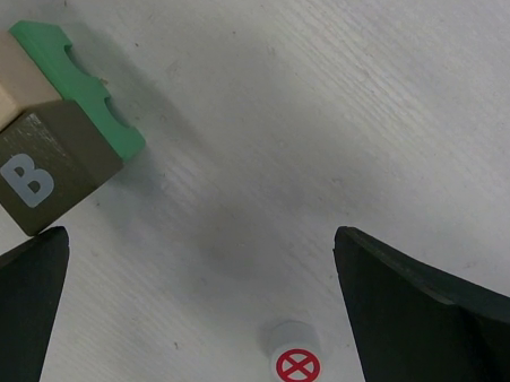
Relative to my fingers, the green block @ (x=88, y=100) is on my left.
